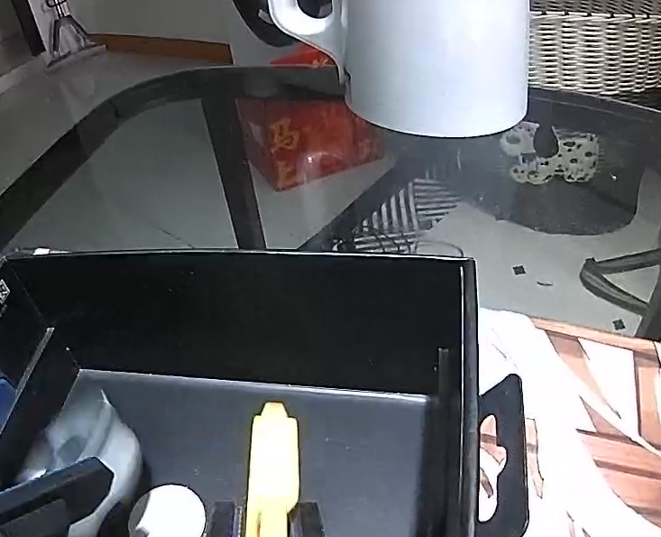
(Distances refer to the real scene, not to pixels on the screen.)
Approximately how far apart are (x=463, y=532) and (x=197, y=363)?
141 mm

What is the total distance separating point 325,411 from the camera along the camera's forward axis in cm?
20.9

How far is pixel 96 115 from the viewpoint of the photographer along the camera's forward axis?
1.608ft

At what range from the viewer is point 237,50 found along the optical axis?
1462 millimetres

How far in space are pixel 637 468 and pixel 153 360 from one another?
0.203 metres

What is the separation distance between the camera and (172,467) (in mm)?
194

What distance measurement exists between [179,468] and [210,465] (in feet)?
0.040

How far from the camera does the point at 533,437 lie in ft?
0.650

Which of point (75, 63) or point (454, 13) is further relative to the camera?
point (75, 63)

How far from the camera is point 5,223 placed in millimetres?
377

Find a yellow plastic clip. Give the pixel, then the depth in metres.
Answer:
[270,509], 0.107 metres

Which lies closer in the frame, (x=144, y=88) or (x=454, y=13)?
(x=454, y=13)

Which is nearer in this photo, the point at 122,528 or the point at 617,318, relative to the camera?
the point at 122,528

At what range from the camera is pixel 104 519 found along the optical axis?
162 millimetres

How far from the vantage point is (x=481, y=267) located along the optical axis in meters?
0.276

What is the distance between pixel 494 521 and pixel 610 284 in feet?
0.602

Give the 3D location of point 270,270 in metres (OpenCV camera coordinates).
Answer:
(-0.019, 0.001, 0.180)

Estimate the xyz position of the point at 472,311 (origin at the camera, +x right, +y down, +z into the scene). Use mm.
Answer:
(40, 11, 154)
